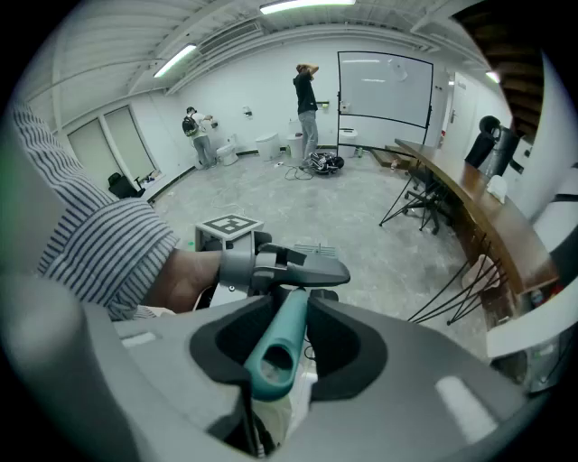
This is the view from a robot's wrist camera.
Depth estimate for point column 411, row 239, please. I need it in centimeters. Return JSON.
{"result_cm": 97.1}

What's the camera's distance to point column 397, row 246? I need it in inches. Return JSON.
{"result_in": 37.4}

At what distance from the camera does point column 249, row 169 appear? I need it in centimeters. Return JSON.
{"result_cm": 255.3}

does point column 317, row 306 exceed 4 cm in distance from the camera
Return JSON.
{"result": true}

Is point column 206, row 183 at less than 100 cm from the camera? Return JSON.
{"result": false}

